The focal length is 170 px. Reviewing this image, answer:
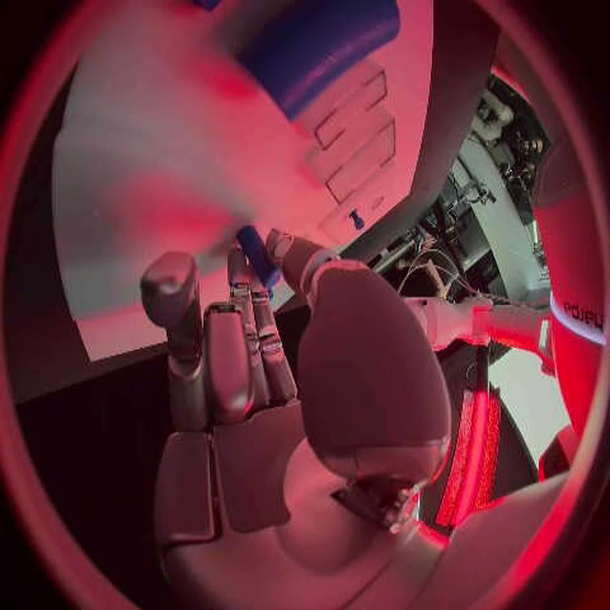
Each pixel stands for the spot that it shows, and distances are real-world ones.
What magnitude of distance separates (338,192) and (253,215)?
7.3 centimetres

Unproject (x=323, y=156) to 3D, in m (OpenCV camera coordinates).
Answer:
(0.017, -0.085, 0.104)

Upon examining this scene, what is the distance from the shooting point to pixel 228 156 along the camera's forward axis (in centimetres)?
7.6

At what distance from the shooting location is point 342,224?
0.724 ft

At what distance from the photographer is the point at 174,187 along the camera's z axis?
0.226 feet

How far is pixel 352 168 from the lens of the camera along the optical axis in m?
0.118

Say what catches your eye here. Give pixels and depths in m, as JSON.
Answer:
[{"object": "peg", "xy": [258, 253], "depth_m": 0.122}]

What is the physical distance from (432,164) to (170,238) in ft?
1.278

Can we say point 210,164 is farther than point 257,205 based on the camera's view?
No

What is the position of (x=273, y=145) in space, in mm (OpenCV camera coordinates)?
(-16, -78, 86)

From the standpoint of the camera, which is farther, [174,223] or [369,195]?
[369,195]

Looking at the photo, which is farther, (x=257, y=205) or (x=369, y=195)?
(x=369, y=195)

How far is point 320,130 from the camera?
0.274 ft

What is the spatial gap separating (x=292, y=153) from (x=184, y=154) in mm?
68

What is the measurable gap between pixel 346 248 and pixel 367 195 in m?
0.157

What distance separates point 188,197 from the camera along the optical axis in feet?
0.258

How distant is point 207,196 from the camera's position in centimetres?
8.7

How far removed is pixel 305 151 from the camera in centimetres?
10.1
